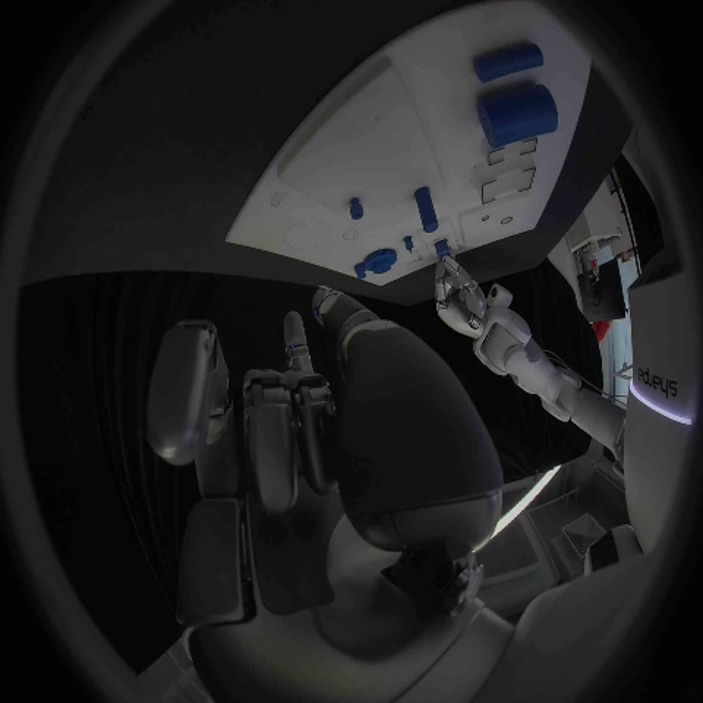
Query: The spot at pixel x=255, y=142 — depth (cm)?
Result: about 11.3 cm
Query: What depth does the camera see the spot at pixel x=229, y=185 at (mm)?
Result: about 140 mm
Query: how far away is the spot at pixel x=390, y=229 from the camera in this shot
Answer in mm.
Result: about 262 mm
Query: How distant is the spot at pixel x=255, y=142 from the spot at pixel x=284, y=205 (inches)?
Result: about 2.7 in
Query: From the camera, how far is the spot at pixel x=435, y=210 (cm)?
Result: about 22.7 cm
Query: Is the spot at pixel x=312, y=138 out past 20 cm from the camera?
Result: no
